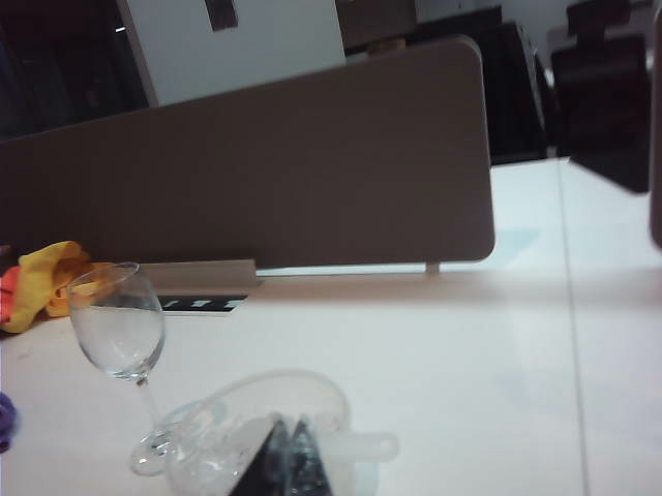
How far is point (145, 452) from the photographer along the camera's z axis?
504 mm

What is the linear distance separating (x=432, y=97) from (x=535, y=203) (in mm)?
506

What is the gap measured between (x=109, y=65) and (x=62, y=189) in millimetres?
4087

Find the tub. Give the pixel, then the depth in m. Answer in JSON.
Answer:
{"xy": [216, 414], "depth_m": 0.443}

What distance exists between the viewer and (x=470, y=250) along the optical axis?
736 mm

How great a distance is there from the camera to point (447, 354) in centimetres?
57.0

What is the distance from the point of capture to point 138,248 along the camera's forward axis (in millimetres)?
1004

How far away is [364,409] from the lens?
504 millimetres

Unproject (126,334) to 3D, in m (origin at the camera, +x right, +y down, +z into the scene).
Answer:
(-0.191, 0.080, 0.429)

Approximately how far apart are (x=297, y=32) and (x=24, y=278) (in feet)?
5.962

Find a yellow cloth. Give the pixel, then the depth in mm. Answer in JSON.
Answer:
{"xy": [48, 279], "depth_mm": 931}

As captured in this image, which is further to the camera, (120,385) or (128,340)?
(120,385)

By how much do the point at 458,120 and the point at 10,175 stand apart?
0.990m

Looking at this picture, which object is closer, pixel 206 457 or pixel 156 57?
pixel 206 457

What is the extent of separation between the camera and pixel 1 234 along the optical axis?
3.803 feet

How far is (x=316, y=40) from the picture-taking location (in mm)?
2311

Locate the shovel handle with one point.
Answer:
(364, 445)

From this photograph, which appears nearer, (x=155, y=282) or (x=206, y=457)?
(x=206, y=457)

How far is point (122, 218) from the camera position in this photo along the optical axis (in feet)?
3.237

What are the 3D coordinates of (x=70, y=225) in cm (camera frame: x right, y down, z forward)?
(-59.2, -4.6, 105.2)
